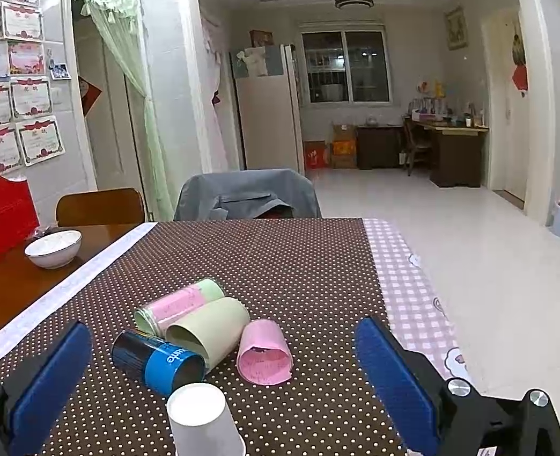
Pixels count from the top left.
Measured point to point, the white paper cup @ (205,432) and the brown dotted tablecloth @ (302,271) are 17.4 inches apart.
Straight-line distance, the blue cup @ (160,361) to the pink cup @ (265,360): 5.3 inches.
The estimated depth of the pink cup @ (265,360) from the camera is 16.0 inches.
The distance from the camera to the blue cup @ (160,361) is 13.5 inches.
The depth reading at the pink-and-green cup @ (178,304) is 18.0 inches.
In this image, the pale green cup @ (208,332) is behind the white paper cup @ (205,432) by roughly 5.9 inches.
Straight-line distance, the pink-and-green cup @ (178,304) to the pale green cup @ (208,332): 3.6 inches.
